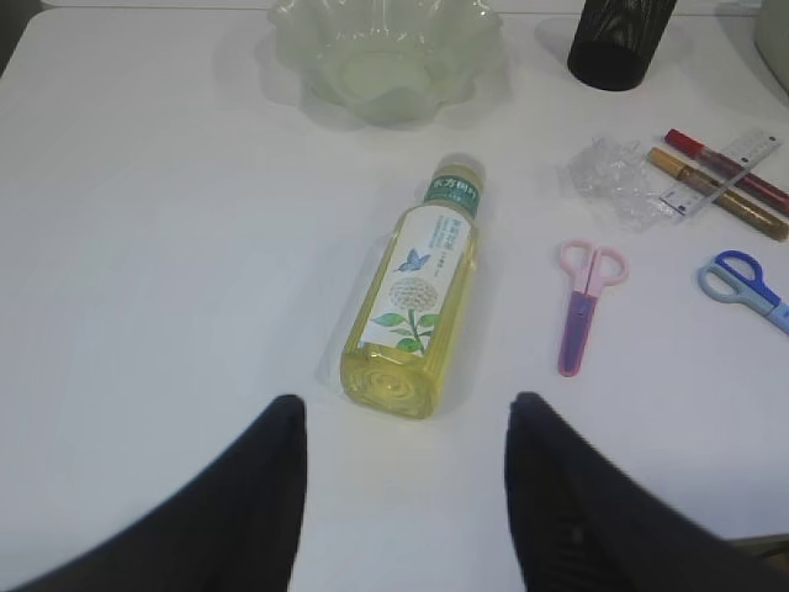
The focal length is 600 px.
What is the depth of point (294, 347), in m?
0.40
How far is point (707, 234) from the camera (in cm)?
49.3
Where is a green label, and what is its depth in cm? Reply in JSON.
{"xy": [450, 188], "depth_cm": 43.4}
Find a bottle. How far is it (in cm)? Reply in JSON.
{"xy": [398, 348], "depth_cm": 33.4}
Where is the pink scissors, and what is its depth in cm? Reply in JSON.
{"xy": [589, 280], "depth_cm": 45.0}
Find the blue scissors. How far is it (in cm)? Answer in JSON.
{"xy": [752, 292], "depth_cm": 45.0}
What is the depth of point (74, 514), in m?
0.33
